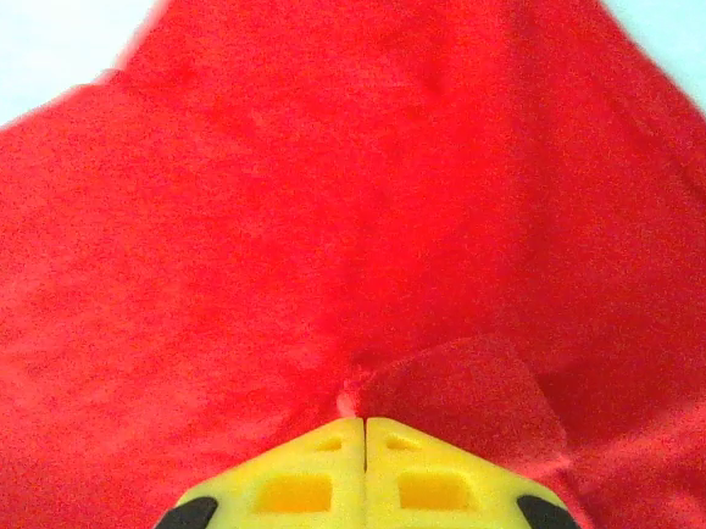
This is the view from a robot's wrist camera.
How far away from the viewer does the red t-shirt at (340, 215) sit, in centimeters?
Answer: 18.6
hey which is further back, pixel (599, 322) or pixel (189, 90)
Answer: pixel (189, 90)
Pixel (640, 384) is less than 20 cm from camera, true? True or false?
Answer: True
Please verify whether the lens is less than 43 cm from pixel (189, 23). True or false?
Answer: True
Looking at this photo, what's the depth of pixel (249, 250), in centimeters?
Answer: 20.6
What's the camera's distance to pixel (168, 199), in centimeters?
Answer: 22.7
